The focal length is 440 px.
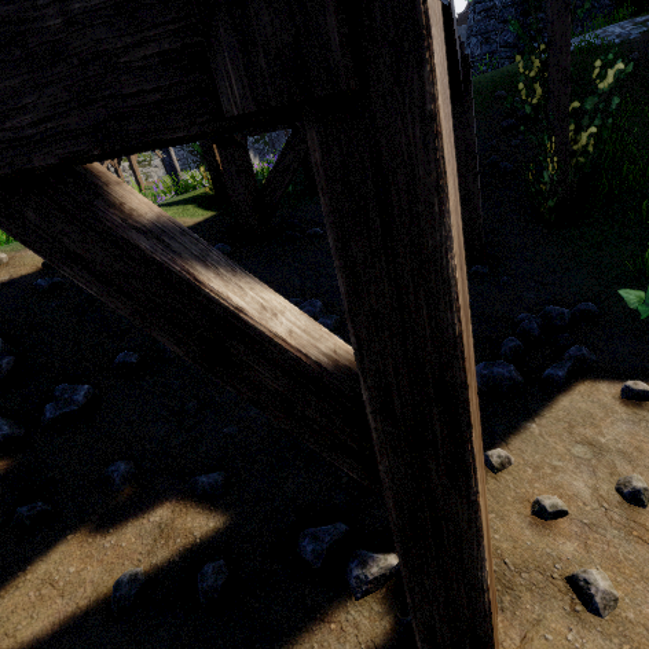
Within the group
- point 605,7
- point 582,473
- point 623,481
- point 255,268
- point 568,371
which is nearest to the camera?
point 623,481

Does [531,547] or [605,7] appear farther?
[605,7]

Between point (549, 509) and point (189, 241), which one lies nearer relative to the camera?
point (189, 241)

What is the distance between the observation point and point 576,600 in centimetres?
195

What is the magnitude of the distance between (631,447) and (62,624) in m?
3.22

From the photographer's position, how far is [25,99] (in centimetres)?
117

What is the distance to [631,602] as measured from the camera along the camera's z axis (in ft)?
6.21

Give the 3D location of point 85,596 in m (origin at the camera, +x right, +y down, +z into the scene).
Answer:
(-1.16, 1.33, 2.35)

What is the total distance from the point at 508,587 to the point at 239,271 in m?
1.90

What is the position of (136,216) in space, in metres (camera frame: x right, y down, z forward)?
(-0.58, -0.34, 1.41)

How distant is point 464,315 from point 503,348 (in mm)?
2873

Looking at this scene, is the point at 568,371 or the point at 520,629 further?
the point at 568,371

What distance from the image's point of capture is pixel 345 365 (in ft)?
4.73

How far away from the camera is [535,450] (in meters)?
2.76

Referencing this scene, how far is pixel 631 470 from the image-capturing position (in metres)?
2.49

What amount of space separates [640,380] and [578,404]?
59 cm

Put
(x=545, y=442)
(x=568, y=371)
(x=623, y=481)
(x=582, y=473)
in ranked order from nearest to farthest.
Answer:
1. (x=623, y=481)
2. (x=582, y=473)
3. (x=545, y=442)
4. (x=568, y=371)

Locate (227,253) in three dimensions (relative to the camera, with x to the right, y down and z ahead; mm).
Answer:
(-1351, -1020, 6312)

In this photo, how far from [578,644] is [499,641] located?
32 centimetres

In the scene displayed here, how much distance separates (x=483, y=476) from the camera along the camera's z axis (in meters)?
1.55

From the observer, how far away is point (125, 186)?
149 centimetres

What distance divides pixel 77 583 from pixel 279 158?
17.3 ft

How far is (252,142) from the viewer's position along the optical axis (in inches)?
1528
